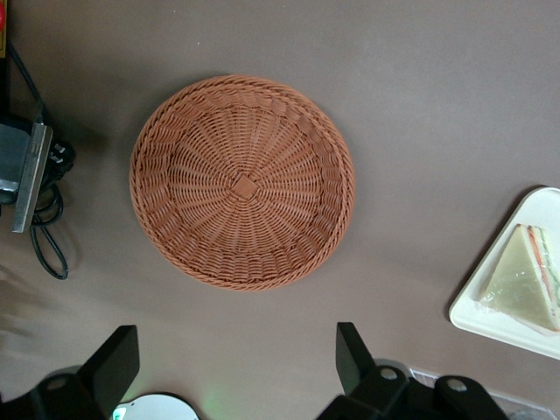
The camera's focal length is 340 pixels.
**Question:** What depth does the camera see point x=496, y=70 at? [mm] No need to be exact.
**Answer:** Around 431mm.

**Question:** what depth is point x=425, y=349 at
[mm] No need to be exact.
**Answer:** Around 608mm.

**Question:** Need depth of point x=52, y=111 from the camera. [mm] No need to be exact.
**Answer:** Around 460mm.

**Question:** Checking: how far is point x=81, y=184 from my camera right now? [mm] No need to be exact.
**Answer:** Around 499mm.

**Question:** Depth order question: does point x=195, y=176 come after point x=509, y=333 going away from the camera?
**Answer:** No.

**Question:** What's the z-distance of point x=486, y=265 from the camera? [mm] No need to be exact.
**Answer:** Around 532mm.

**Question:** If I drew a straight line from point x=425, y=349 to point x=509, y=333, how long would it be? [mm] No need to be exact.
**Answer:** Around 144mm.

